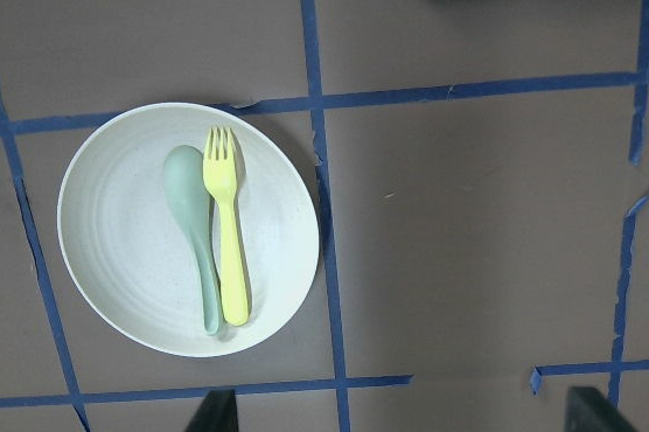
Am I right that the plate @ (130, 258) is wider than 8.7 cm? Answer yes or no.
yes
